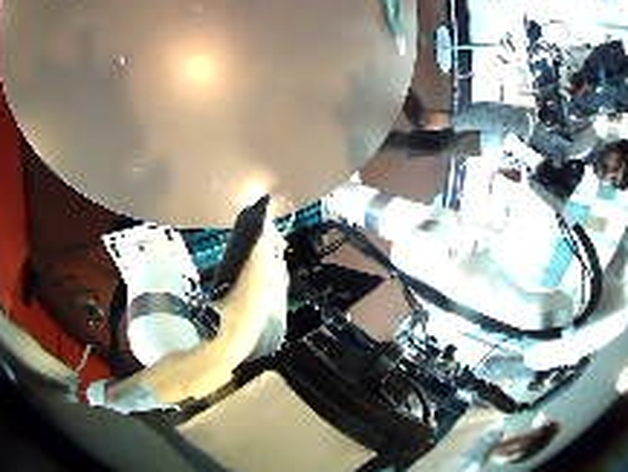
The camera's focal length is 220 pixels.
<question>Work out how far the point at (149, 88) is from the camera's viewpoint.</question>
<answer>approximately 18.3 centimetres</answer>
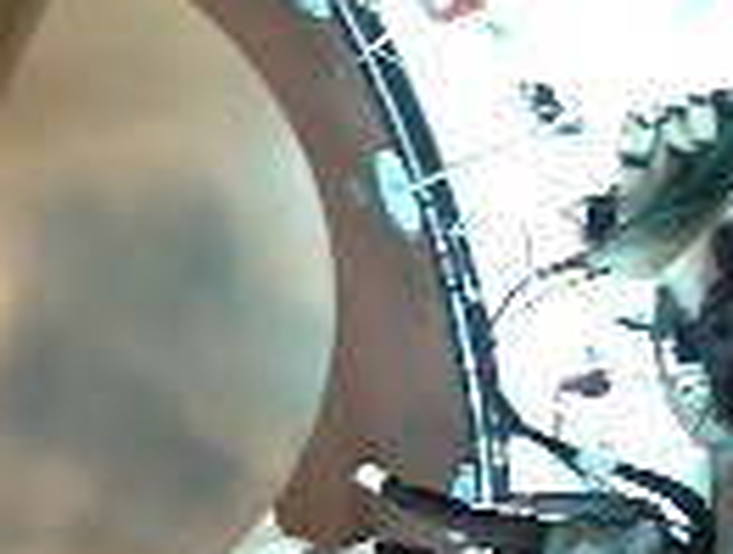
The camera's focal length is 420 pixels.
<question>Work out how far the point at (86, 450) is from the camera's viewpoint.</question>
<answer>approximately 30.7 centimetres</answer>
